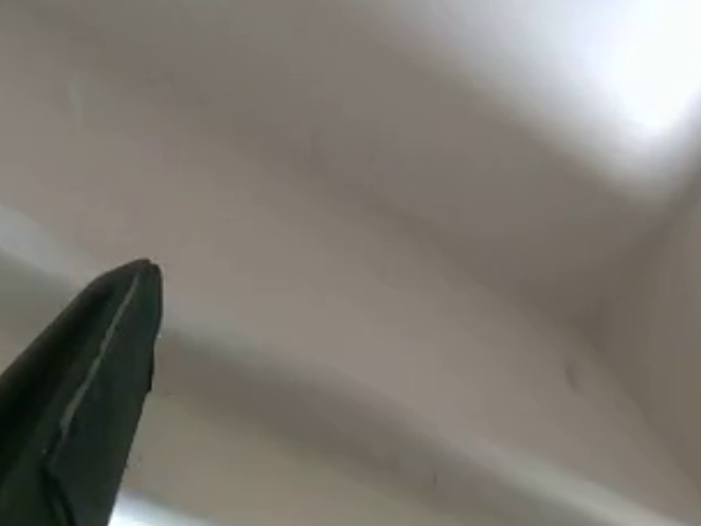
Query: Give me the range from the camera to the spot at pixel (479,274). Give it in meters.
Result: 0.276 m
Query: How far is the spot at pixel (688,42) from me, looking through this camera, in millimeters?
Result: 257 mm
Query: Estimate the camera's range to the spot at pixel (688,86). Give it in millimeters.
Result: 263 mm
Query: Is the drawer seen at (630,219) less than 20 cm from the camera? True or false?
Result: False
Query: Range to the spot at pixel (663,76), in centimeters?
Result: 26.2 cm
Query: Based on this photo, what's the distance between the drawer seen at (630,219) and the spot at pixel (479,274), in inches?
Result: 2.4 in
